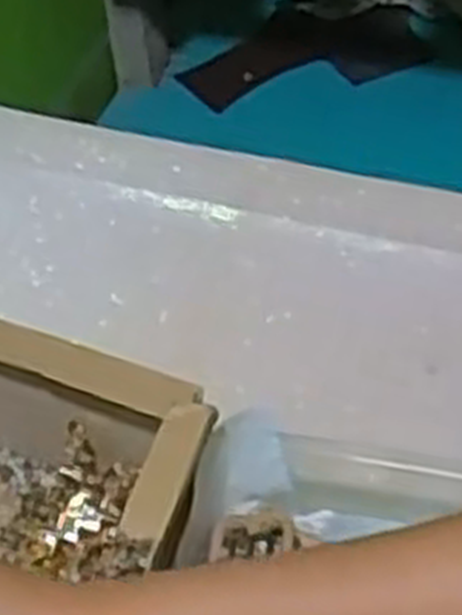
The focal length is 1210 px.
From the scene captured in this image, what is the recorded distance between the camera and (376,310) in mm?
743

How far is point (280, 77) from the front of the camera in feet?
3.70

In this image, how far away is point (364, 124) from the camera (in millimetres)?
1100

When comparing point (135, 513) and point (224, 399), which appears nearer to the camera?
point (135, 513)

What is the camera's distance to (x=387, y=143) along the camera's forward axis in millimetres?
1092

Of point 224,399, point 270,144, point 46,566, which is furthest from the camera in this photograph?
point 270,144

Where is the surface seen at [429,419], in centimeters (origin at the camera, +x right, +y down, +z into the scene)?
(11.3, 6.3, 70.5)

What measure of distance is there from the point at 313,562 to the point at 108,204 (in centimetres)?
44.8

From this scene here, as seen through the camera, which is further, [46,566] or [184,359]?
[184,359]

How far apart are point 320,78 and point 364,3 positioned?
13.2cm

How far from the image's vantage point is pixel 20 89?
1052 millimetres

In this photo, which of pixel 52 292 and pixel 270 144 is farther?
pixel 270 144

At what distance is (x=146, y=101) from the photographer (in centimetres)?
110.5

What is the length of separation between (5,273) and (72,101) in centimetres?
38.8

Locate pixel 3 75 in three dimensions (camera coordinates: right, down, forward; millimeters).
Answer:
(-198, -201, 1037)

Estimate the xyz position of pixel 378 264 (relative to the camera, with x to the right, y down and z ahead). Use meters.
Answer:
(0.093, -0.027, 0.765)

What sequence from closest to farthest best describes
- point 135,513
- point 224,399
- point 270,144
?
1. point 135,513
2. point 224,399
3. point 270,144

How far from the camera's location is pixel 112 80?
1.15 metres

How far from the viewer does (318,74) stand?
113.7cm

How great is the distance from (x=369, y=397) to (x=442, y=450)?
0.05 meters

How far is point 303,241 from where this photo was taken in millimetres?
784

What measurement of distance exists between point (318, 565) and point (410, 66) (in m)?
0.81

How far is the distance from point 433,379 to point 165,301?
0.17m
